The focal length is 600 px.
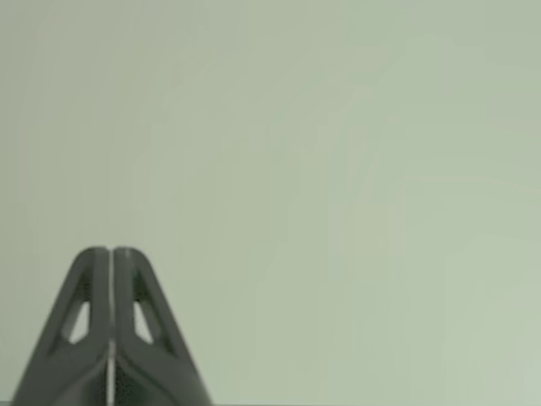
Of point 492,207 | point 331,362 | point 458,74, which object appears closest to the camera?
point 458,74

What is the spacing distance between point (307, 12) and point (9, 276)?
0.461 m

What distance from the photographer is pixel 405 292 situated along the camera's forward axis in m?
0.804

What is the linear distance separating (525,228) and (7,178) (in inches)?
22.83

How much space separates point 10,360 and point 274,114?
507 millimetres

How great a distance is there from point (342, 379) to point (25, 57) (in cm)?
62.2

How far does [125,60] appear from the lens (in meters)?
0.575

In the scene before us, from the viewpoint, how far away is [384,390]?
0.919 metres

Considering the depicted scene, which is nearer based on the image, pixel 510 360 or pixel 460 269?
pixel 460 269

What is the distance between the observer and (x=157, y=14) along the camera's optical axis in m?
0.555

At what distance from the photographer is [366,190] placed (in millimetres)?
703

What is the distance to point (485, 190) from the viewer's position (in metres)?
0.721

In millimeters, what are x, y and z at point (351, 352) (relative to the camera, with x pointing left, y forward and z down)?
(-106, 864, 204)

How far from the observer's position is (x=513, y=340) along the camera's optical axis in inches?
34.42

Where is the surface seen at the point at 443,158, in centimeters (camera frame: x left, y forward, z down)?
(-17.1, 69.0, -4.5)

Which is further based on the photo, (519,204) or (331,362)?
(331,362)

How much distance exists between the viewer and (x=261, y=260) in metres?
0.747

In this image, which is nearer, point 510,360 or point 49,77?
point 49,77

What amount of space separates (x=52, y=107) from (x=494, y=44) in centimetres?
41.9

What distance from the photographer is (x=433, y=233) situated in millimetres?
750

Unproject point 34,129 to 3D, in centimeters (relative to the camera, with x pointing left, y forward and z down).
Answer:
(24.3, 59.7, -8.1)

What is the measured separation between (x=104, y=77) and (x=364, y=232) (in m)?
0.347

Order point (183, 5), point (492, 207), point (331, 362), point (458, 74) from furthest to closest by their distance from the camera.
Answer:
1. point (331, 362)
2. point (492, 207)
3. point (458, 74)
4. point (183, 5)
